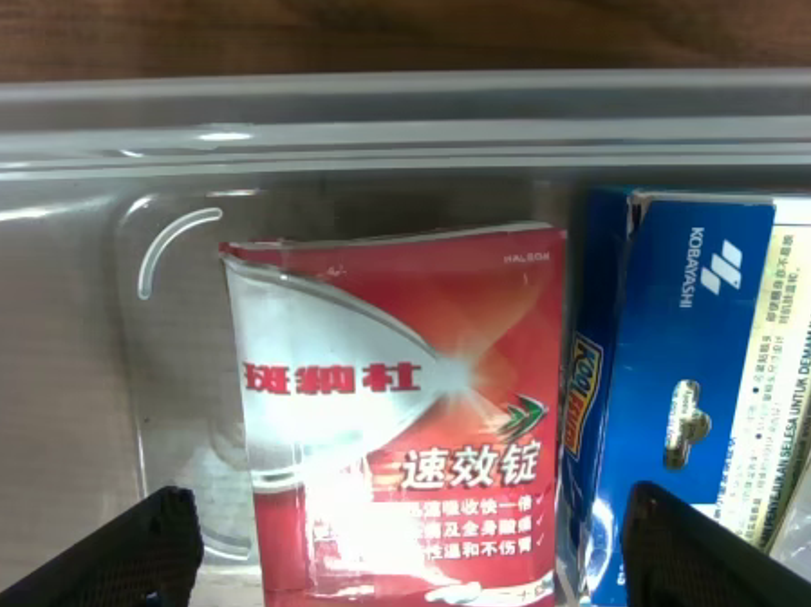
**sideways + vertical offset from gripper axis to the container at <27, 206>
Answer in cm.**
Move 9.2 cm to the left and 3.1 cm up.

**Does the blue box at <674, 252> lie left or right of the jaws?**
Right for the blue box at <674, 252>.

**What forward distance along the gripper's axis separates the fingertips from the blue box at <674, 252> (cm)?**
Still 4.8 cm.

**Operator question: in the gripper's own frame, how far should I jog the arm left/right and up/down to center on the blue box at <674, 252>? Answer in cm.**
In the end effector's frame, pointing the fingers straight at the blue box at <674, 252> calls for a shift of 6.1 cm to the right and 2.8 cm up.

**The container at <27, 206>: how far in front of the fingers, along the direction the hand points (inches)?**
2.8 in.

